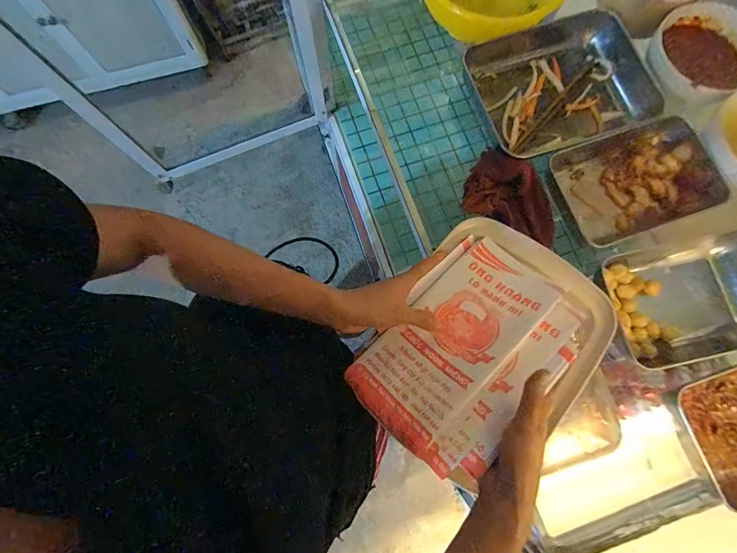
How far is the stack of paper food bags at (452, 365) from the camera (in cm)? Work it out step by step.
Endpoints: (540, 273), (401, 444)
Actual size ≈ 25.5 cm
Size in pixels = √((540 - 401)² + (444 - 273)²) = 220 px
Focal length ≈ 360 px
Depth = focal length × actual size / size in pixels = 360 × 25.5 / 220 = 41.7 cm
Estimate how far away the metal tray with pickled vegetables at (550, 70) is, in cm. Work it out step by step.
Endpoints: (479, 114), (643, 62)
Actual size ≈ 26.7 cm
Size in pixels = √((643 - 479)² + (114 - 62)²) = 172 px
Depth = focal length × actual size / size in pixels = 360 × 26.7 / 172 = 55.9 cm
